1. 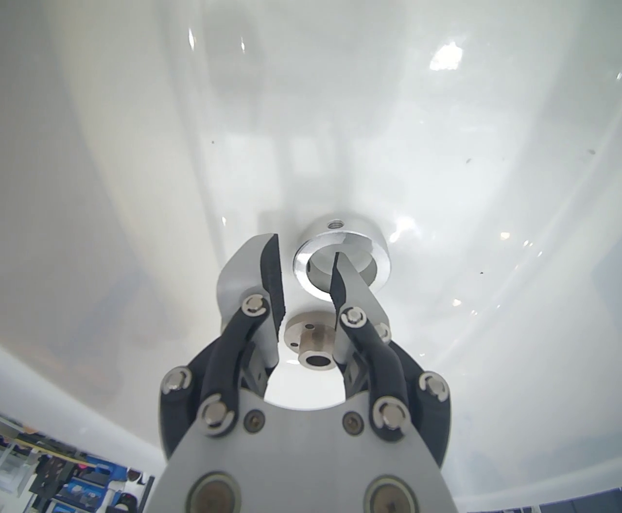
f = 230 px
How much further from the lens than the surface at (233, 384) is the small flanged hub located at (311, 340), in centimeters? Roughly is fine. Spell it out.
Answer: ten centimetres
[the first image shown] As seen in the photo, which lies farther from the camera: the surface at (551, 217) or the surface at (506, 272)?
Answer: the surface at (506, 272)
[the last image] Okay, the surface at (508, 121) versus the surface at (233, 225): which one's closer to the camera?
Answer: the surface at (508, 121)
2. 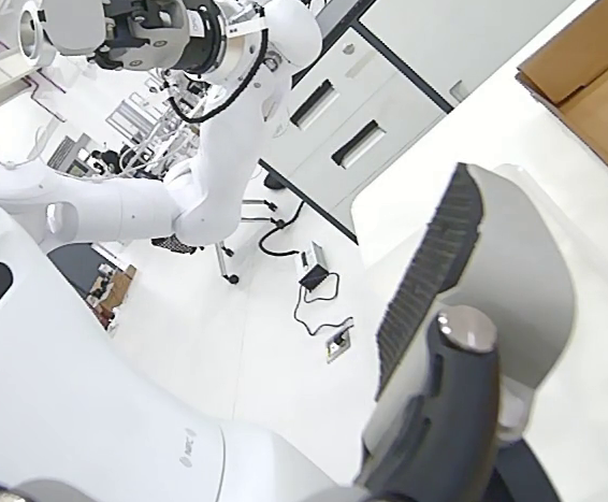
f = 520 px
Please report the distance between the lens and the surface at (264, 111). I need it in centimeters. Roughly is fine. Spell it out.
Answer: fifty-five centimetres
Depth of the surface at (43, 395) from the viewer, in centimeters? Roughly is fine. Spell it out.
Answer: thirty-nine centimetres
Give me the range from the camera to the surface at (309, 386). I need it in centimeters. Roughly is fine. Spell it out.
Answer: two hundred eight centimetres
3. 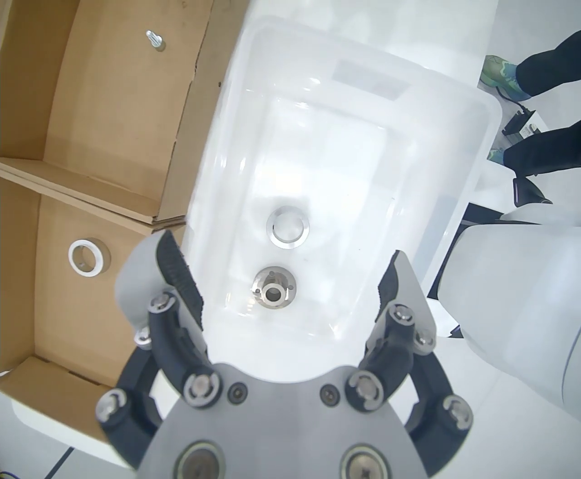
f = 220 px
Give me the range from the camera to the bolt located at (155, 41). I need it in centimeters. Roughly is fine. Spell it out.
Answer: twenty-one centimetres
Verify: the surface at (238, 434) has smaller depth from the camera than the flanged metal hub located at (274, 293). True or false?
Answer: true
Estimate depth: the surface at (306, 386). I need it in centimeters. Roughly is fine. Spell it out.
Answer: six centimetres
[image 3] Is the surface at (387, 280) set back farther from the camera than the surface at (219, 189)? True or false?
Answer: false
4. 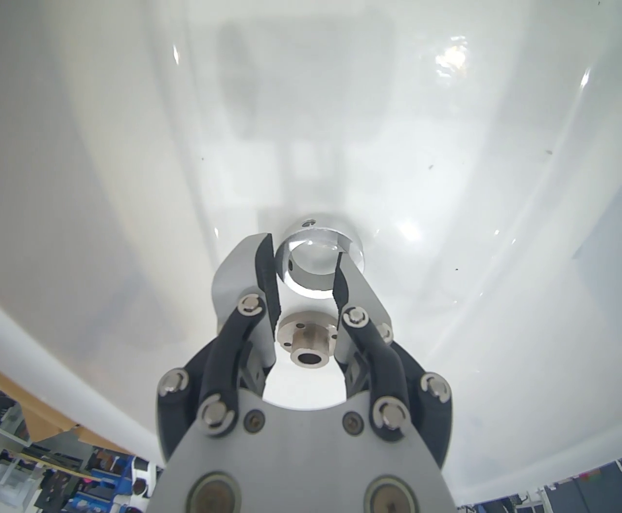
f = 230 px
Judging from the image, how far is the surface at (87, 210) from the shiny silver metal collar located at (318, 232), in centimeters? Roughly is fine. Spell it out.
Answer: thirteen centimetres
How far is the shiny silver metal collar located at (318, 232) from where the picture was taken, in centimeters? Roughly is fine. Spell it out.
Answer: twelve centimetres
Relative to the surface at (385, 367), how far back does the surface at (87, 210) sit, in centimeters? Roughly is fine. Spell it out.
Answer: five centimetres
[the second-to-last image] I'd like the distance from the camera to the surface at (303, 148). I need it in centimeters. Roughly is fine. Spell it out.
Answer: twenty-five centimetres
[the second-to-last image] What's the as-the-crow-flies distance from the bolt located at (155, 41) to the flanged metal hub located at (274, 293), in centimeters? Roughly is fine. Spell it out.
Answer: thirty-one centimetres
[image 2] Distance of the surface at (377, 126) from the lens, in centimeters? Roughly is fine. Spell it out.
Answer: one hundred ten centimetres
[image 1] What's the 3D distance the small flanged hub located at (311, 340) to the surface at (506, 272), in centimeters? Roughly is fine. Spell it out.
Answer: thirteen centimetres
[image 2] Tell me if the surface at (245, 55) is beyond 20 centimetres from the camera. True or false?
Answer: true
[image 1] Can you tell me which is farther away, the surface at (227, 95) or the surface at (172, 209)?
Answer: the surface at (172, 209)
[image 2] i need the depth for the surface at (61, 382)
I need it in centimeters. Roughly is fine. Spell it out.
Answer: forty-one centimetres
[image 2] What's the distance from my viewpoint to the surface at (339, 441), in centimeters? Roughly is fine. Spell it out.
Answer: one hundred seventy-six centimetres
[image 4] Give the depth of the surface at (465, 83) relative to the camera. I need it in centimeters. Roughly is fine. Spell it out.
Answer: nine centimetres
